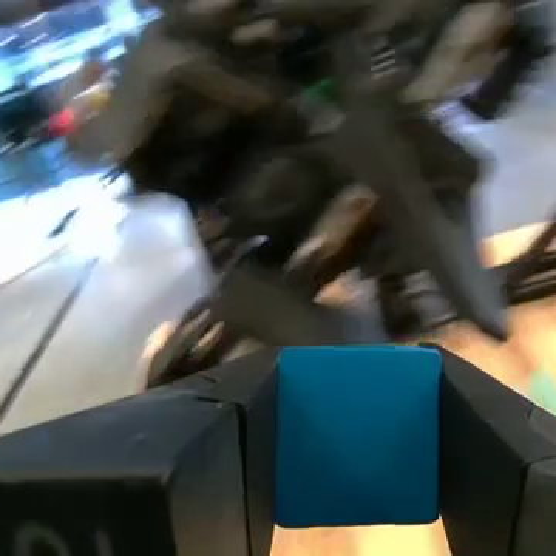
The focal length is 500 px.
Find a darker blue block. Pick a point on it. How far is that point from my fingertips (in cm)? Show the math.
Where the fingertips would meet: at (348, 371), depth ≈ 11.0 cm
Darker blue block: at (359, 433), depth ≈ 8.8 cm
Forward = object depth - fingertip depth = 8.8 - 11.0 = -2.2 cm
Right of the fingertips ≈ 0.0 cm
Down from the fingertips ≈ 0.7 cm
Total distance = sqrt(forward^2 + right^2 + down^2) = sqrt((-2.2)^2 + 0.0^2 + 0.7^2) = 2.3 cm
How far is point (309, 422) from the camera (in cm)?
8.9
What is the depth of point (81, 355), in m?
2.567
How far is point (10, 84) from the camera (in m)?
4.175
